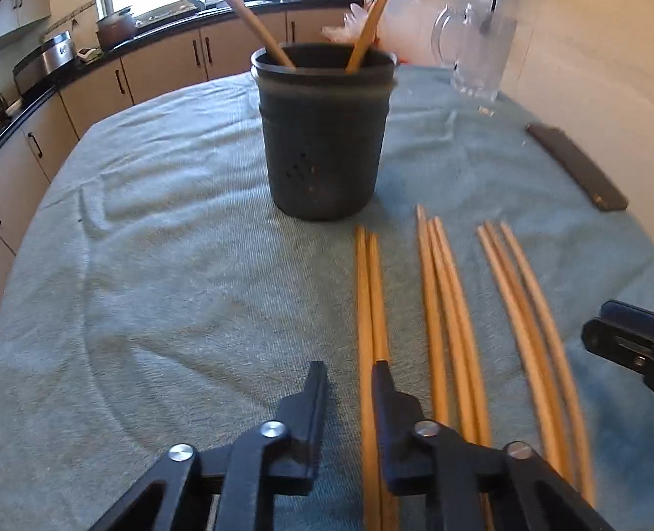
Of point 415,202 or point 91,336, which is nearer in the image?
point 91,336

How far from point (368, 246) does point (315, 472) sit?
0.454 feet

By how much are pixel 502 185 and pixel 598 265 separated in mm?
113

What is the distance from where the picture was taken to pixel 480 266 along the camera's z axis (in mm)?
177

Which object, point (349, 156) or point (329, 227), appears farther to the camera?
point (329, 227)

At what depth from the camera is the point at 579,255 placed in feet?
0.609

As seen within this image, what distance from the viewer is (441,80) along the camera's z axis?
0.405 metres

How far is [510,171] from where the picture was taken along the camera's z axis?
0.247m

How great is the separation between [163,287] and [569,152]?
457 millimetres

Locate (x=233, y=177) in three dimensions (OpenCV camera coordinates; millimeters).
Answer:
(-75, -72, 230)

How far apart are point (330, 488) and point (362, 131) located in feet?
0.573

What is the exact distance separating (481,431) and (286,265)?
0.138m

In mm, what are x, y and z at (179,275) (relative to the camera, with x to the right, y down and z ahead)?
(-91, 5, 172)

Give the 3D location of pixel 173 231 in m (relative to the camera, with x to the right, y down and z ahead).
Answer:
(-0.109, -0.026, 0.195)

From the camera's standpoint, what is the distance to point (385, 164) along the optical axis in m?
0.239

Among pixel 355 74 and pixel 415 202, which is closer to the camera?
pixel 355 74

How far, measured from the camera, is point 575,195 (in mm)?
236

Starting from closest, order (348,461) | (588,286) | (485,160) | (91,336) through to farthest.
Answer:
(348,461) → (91,336) → (588,286) → (485,160)

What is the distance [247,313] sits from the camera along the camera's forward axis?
0.157 m

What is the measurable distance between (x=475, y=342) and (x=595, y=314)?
11.2cm

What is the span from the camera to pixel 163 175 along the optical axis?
23.7 cm

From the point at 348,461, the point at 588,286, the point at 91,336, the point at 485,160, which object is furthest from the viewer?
the point at 485,160

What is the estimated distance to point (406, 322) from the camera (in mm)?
154
